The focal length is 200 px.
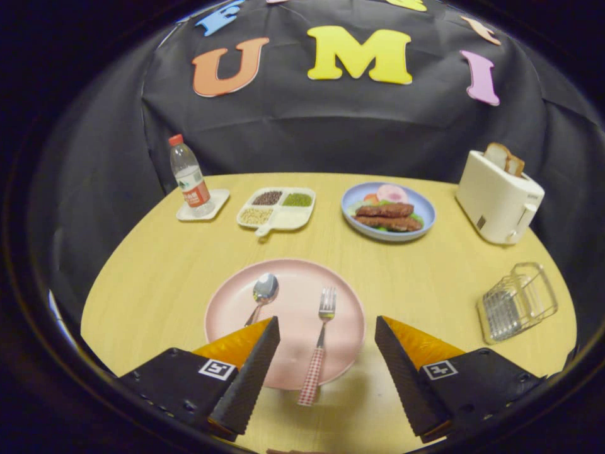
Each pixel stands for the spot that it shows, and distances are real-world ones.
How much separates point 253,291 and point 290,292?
52 mm

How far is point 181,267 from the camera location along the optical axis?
1.088 ft

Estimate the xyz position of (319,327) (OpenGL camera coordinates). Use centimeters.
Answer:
(1.7, -14.1, -22.0)

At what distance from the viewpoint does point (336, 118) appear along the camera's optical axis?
575 mm

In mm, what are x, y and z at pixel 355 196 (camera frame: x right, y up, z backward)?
(122, 82, -457)

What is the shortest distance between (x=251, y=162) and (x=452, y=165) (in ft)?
2.55

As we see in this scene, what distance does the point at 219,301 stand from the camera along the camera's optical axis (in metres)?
0.24

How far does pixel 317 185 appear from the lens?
1.790 ft

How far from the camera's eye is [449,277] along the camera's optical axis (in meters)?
0.26

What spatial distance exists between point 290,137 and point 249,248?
1.616 ft

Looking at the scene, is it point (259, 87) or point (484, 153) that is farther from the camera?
point (259, 87)

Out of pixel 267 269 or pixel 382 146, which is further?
pixel 382 146

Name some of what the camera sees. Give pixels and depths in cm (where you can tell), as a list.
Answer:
- water bottle (189,176)
- metal spoon (262,294): 26.1 cm
- white toaster (498,197): 24.1 cm
- pink plate (293,297): 26.3 cm
- wire cutlery holder (517,302)
- fork (321,340): 20.3 cm

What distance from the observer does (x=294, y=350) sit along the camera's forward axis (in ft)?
0.65

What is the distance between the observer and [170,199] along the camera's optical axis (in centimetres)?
58.4

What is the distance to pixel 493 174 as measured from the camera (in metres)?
0.25

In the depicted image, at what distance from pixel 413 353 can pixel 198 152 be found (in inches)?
35.89
